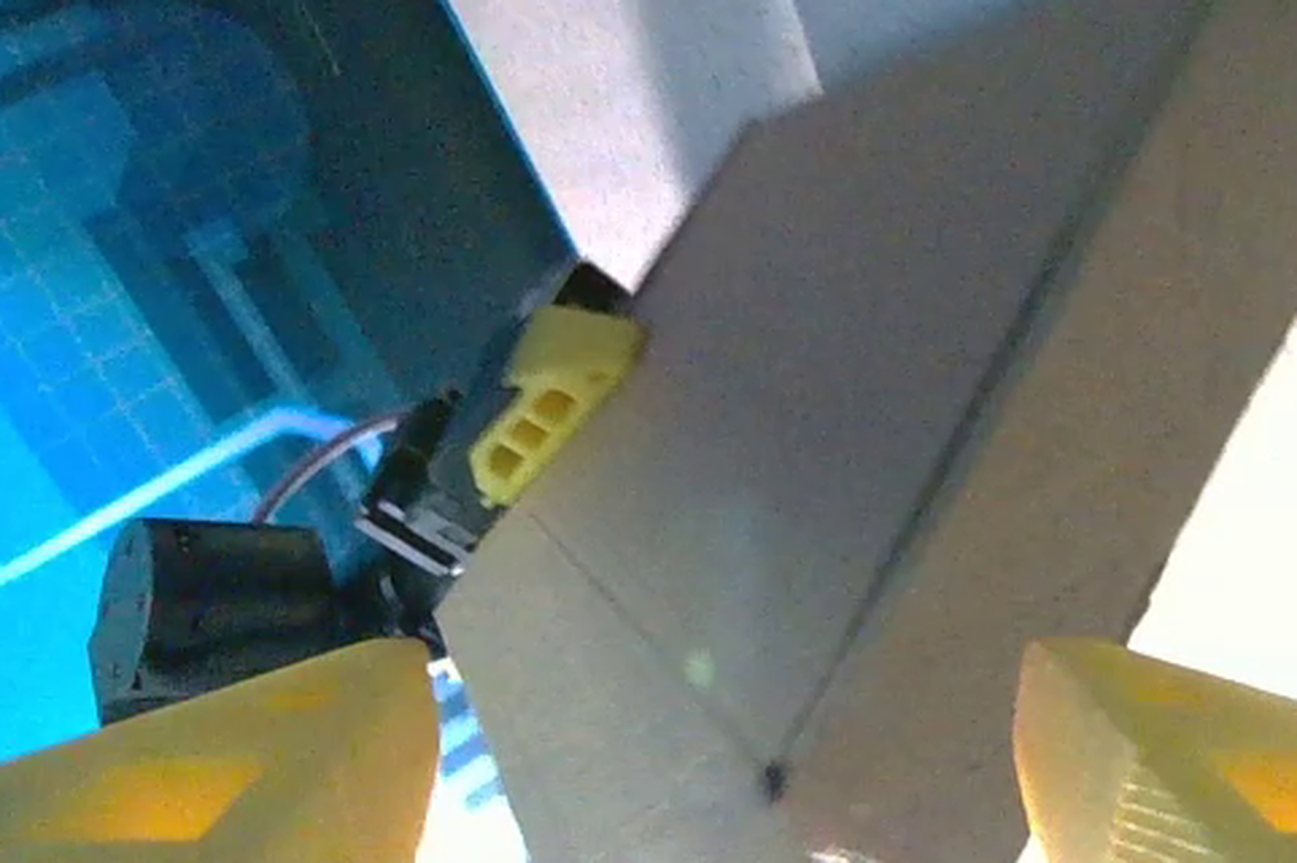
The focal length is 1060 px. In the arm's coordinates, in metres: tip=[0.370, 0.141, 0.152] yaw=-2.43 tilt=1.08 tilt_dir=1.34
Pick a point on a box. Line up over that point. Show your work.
Box: pixel (977, 400)
Going straight down, the gripper lands: right of the picture
Offset right in the picture ≈ -0.022 m
Offset up in the picture ≈ -0.043 m
Picture right, in the arm's axes = (cos(yaw), sin(yaw)) = (cos(-2.43), sin(-2.43)) = (-0.757, -0.653)
Picture up, in the arm's axes = (-sin(yaw), cos(yaw)) = (0.653, -0.757)
Move = offset right × picture right + offset up × picture up = -0.022 × (-0.757, -0.653) + (-0.043) × (0.653, -0.757) = (-0.011, 0.047) m
Goal = tip + move = (0.370, 0.141) + (-0.011, 0.047) = (0.359, 0.188) m
Distance to move = √((-0.011)² + 0.047²) = 0.048 m
Already lined up (within 0.02 m)? 0.048 ≥ 0.02, so no
